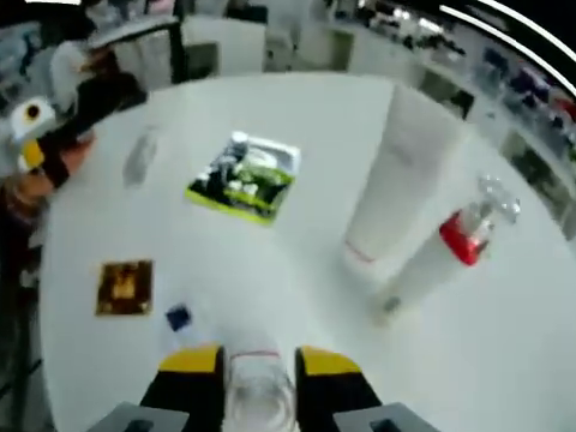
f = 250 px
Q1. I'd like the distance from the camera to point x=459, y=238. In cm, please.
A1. 14.3 cm.

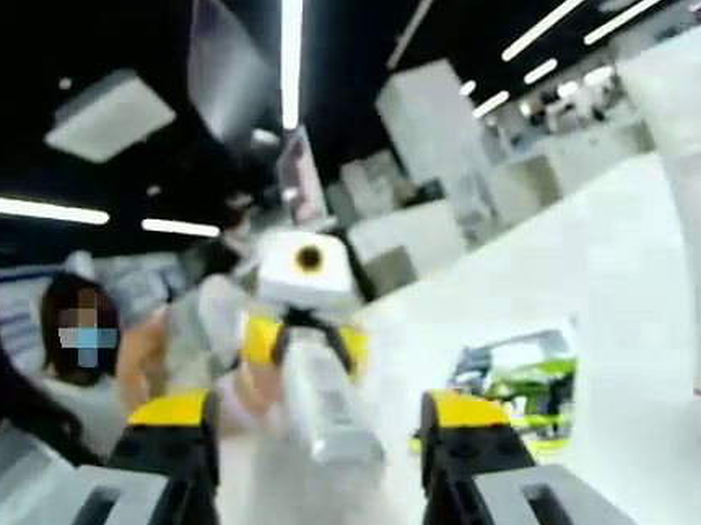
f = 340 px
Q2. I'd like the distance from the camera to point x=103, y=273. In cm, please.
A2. 428.3 cm.

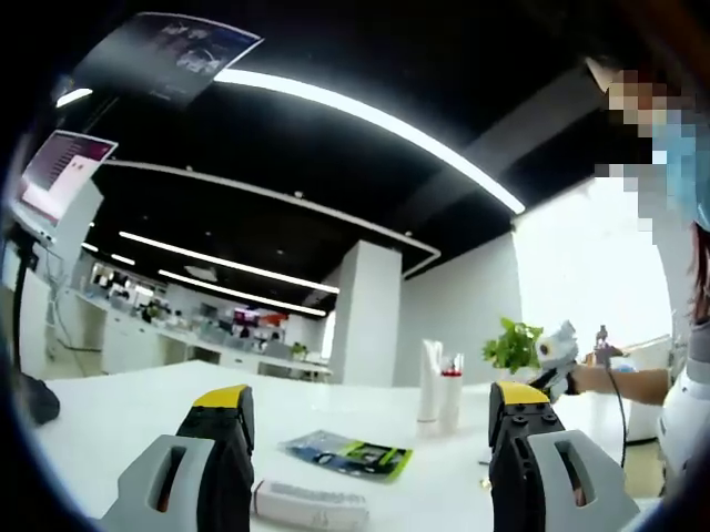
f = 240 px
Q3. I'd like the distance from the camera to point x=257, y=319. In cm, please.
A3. 570.8 cm.

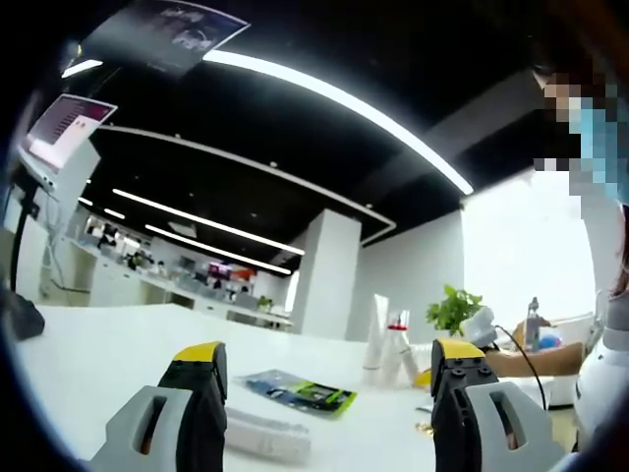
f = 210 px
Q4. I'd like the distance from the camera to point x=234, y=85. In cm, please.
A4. 184.1 cm.

